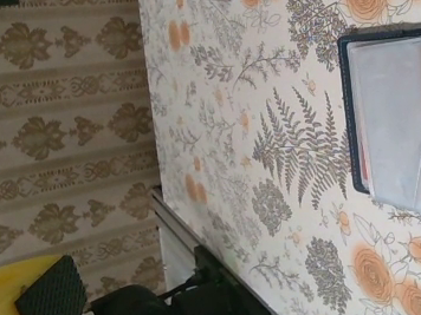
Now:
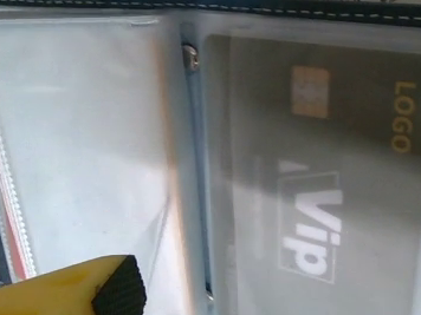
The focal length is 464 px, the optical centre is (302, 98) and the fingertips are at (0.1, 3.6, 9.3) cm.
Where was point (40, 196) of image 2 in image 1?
[375, 130]
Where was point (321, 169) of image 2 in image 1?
out of view
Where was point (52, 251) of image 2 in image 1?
[378, 159]
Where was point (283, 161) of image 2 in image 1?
out of view
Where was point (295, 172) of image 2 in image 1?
out of view
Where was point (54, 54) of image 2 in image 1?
[384, 59]
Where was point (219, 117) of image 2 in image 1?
out of view
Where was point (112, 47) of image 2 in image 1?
[405, 54]
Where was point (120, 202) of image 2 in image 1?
[407, 131]
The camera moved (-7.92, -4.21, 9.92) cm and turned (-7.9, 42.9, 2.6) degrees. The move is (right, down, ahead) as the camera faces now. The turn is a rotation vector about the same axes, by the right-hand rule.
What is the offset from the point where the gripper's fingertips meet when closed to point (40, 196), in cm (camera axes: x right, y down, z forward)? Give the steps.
In image 1: (375, 130)
Lens distortion: small
Without the rotation = (375, 130) rotated by (7.9, -42.9, -2.6) degrees = (-11, 68)
Shift in y = 68 − 196 = -128 px
Pixels from centre = 68 − 98 = -30 px
Depth = (focal length × move down − pixels from centre × move ahead) / shift = (464 × (-4.21) − (-30) × 9.92) / (-128) = (-1953.44 − (-297.6)) / (-128) = -1655.84 / (-128) = 12.9 cm
Right of the camera = (x − centre x) × depth / focal length = (40 − 302) × 12.9 / 464 = -7.3 cm
Down from the camera = (y − centre y) × depth / focal length = (196 − 98) × 12.9 / 464 = 2.7 cm
From the fingertips = (right, down, depth) − fingertips = (-7.3, 2.7, 12.9) − (0.1, 3.6, 9.3) = (-7.4, -0.9, 3.6) cm
Between the fingers? no
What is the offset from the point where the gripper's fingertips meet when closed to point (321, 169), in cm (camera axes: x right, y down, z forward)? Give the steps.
In image 1: out of view, so can't triangulate
Depth by eye ≈ 10.3 cm
Right of the camera = (x − centre x) × depth / focal length = (321 − 302) × 10.3 / 464 = 0.4 cm
Down from the camera = (y − centre y) × depth / focal length = (169 − 98) × 10.3 / 464 = 1.6 cm
From the fingertips = (right, down, depth) − fingertips = (0.4, 1.6, 10.3) − (0.1, 3.6, 9.3) = (0.3, -2.0, 1.0) cm
Between the fingers? no
